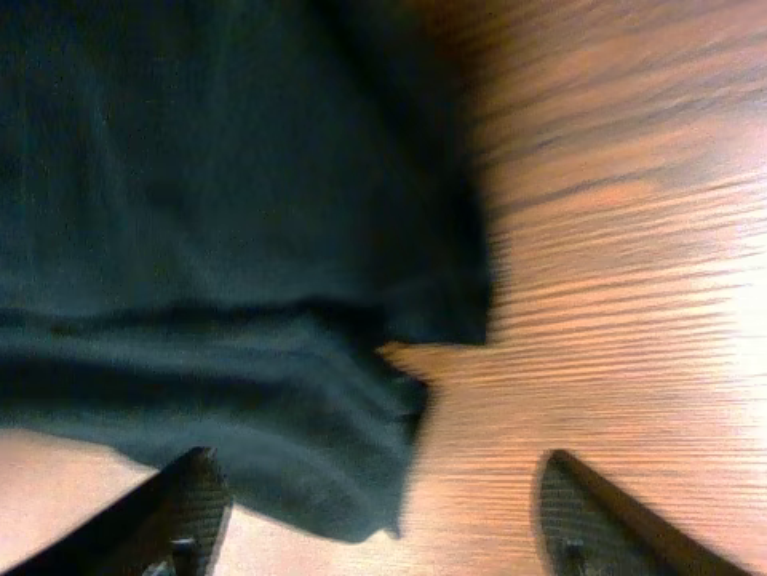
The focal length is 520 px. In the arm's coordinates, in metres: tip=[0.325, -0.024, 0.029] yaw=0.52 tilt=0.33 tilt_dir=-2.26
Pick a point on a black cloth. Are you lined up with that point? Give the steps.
Black cloth: at (176, 208)
Where the gripper would land: (428, 352)
Gap right in the picture ≈ -0.058 m
Gap up in the picture ≈ 0.033 m
Picture right, in the arm's axes = (cos(yaw), sin(yaw)) = (cos(0.52), sin(0.52)) = (0.868, 0.497)
Picture up, in the arm's axes = (-sin(yaw), cos(yaw)) = (-0.497, 0.868)
Move = gap right * picture right + gap up * picture up = -0.058 * (0.868, 0.497) + 0.033 * (-0.497, 0.868) = (-0.067, 0.000) m
New position = tip + move = (0.325, -0.024) + (-0.067, 0.000) = (0.258, -0.024) m
Length of the move = sqrt((-0.067)^2 + 0.000^2) = 0.067 m
Lined up (within 0.02 m)? 0.067 >= 0.02, so no
